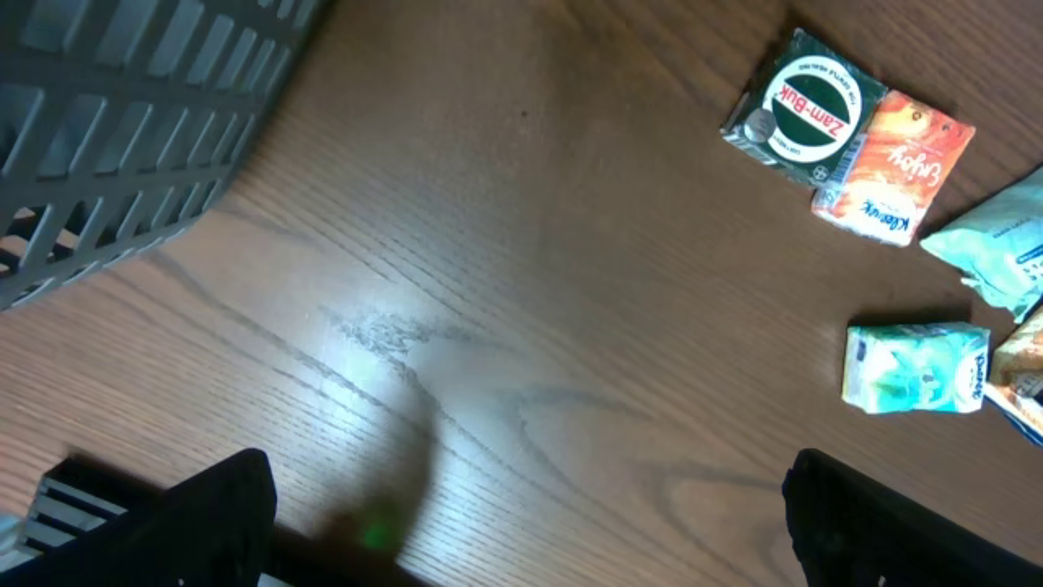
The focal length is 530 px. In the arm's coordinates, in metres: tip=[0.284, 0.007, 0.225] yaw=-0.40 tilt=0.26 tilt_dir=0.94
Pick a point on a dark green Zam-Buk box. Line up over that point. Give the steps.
Dark green Zam-Buk box: pixel (802, 114)
Where the gripper would land: (499, 272)
Offset right in the image ~ 0.165 m
Offset up in the image ~ 0.093 m
Image right, in the arm's axes = (cos(yaw), sin(yaw)) = (cos(-0.40), sin(-0.40)) = (0.921, -0.389)
Image up, in the arm's axes = (-sin(yaw), cos(yaw)) = (0.389, 0.921)
Move = offset right * image right + offset up * image up = 0.165 * (0.921, -0.389) + 0.093 * (0.389, 0.921) = (0.188, 0.021) m
New position = tip + move = (0.284, 0.007) + (0.188, 0.021) = (0.472, 0.028) m
Distance to move = sqrt(0.188**2 + 0.021**2) = 0.189 m
Lined up before the move (within 0.02 m)? 0.189 >= 0.02, so no
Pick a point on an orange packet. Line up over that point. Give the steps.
Orange packet: pixel (906, 152)
Where the gripper would land: (499, 272)
Offset right in the image ~ 0.222 m
Offset up in the image ~ 0.073 m
Image right, in the arm's axes = (cos(yaw), sin(yaw)) = (cos(-0.40), sin(-0.40)) = (0.921, -0.389)
Image up, in the arm's axes = (-sin(yaw), cos(yaw)) = (0.389, 0.921)
Move = offset right * image right + offset up * image up = 0.222 * (0.921, -0.389) + 0.073 * (0.389, 0.921) = (0.233, -0.019) m
New position = tip + move = (0.284, 0.007) + (0.233, -0.019) = (0.517, -0.012) m
Distance to move = sqrt(0.233**2 + (-0.019)**2) = 0.234 m
Lined up before the move (within 0.02 m)? 0.234 >= 0.02, so no
